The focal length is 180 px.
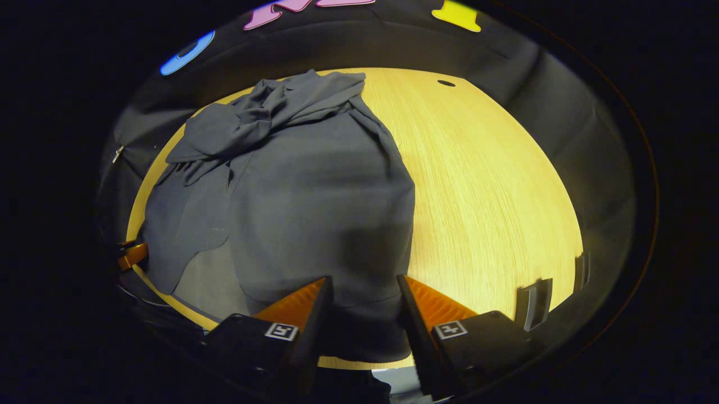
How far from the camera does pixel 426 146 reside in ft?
0.700

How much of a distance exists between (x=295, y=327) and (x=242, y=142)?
0.241 m

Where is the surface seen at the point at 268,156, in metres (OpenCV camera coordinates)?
(-0.121, -0.075, 0.207)

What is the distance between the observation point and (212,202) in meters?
0.175

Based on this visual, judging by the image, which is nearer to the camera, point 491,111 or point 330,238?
point 330,238

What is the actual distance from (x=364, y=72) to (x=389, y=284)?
1.906ft

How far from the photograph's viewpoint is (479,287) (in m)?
0.125

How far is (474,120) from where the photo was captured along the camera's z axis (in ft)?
0.832

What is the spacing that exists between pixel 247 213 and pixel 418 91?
1.382 ft

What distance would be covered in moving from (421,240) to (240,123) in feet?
0.873

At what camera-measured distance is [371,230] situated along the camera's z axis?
0.154 m

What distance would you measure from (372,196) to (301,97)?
0.227 meters

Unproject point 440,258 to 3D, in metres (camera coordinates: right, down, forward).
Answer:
(0.072, 0.053, 0.144)

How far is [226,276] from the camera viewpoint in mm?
131

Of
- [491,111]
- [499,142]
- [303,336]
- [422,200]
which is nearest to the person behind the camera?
[303,336]

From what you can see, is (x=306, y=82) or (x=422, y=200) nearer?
(x=422, y=200)

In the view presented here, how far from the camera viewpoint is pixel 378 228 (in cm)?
15.4

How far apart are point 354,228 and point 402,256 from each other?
0.049m

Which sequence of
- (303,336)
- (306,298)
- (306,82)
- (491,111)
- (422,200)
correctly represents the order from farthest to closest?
(306,82) → (491,111) → (422,200) → (306,298) → (303,336)

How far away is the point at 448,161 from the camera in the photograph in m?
0.200

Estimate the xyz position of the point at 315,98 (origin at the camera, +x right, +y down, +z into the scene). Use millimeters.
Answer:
(-71, -195, 230)

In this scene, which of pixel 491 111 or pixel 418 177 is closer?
pixel 418 177

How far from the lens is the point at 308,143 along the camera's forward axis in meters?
0.216
